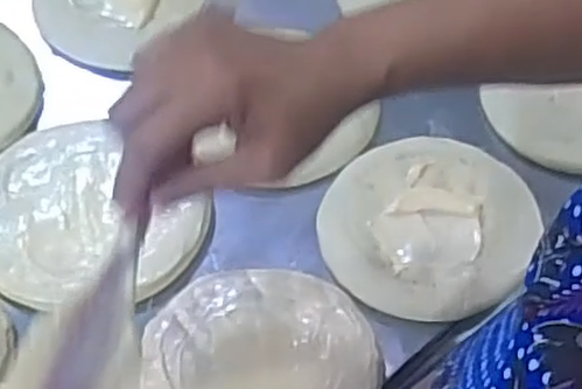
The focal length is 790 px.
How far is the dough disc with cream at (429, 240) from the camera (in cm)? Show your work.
Endpoints: (316, 229), (543, 229)
Actual size ≈ 21.6 cm
Size in the image = 543 − 316 = 227 px
Distance from the camera = focal length × actual size / size in the image = 790 × 21.6 / 227 = 75.2 cm
